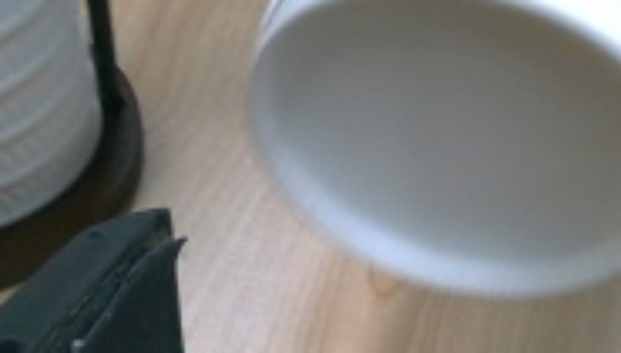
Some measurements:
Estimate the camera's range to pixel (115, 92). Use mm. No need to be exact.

about 234 mm

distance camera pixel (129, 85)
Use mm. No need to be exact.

about 245 mm

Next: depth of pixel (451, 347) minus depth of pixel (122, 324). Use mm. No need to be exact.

about 126 mm

